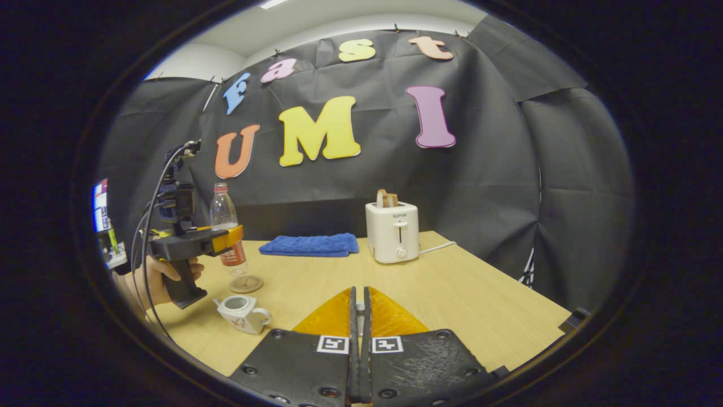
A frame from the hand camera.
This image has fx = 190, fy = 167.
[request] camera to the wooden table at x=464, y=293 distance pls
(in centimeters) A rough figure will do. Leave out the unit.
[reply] 27
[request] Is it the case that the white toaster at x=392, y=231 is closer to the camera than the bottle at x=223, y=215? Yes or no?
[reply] no
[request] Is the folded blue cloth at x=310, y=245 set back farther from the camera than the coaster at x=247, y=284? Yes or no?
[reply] yes
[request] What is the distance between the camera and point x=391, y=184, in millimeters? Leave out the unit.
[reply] 669
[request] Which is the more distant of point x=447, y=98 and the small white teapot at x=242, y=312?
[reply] point x=447, y=98
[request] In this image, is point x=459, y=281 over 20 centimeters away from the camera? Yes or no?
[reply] yes
